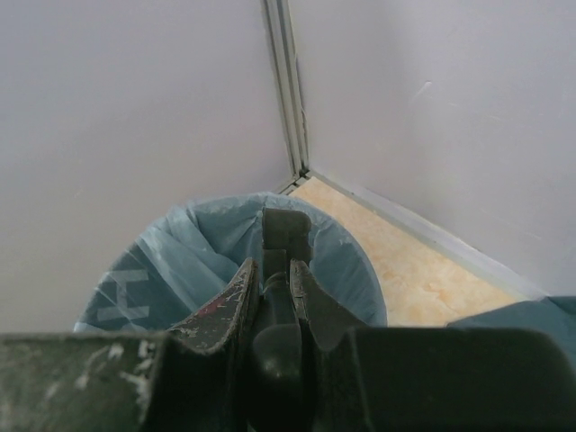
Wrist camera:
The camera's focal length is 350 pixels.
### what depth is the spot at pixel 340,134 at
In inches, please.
~25.8 inches

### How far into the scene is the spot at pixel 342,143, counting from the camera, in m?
~0.668 meters

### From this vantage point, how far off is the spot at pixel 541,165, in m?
~0.412 meters

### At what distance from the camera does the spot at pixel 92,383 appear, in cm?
~3.1 centimeters

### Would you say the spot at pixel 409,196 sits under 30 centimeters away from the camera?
No

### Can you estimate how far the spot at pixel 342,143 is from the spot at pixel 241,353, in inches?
~24.5 inches

